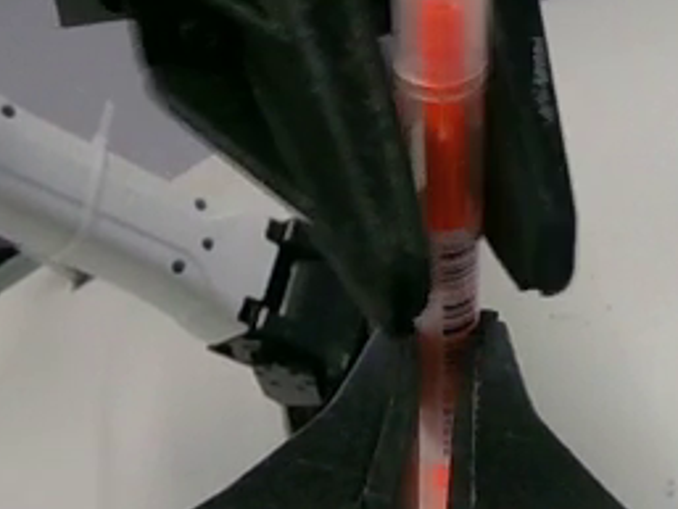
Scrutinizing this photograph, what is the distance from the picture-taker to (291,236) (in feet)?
1.84

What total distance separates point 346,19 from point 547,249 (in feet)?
0.12

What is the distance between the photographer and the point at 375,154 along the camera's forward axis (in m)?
0.12

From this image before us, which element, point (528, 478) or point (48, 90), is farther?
point (48, 90)

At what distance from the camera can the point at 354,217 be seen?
12.1 centimetres

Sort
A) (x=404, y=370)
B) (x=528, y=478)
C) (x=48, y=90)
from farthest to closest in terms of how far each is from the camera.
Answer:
(x=48, y=90) > (x=404, y=370) > (x=528, y=478)

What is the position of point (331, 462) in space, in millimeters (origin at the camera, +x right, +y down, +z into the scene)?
(0, 18, 92)

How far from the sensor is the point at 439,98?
0.12 meters

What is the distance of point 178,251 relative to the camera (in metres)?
0.53

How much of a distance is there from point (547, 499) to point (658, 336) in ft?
1.69

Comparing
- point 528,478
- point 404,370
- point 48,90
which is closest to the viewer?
point 528,478

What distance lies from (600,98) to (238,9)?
57.0 cm

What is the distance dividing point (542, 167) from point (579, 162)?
0.56 metres

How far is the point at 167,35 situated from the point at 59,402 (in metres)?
0.73

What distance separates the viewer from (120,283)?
53.7 centimetres

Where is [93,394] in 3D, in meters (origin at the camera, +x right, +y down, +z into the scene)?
(-0.187, 0.107, 0.841)

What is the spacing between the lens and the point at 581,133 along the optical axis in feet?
2.22

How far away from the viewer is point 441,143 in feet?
0.39

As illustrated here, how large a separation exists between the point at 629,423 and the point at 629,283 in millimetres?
87

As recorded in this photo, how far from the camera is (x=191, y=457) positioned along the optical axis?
744 millimetres

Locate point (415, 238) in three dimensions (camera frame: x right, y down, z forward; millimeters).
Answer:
(9, -2, 117)

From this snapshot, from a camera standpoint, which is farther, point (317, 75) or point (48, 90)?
point (48, 90)
